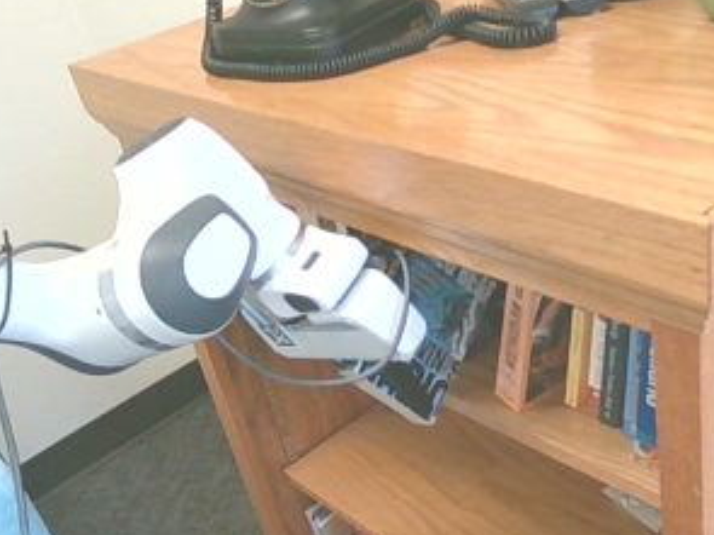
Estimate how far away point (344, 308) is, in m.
0.75
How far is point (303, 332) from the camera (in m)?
0.84
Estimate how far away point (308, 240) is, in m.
0.78
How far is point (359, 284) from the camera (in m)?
0.76
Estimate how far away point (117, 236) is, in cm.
69.1
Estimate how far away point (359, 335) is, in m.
0.79
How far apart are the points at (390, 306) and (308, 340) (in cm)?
12.0
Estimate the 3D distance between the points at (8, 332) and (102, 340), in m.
0.07
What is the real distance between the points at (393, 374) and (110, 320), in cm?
25.7
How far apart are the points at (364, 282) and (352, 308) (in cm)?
2.6
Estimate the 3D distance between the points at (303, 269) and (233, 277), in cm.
7.8
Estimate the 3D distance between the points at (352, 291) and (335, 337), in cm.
7.1
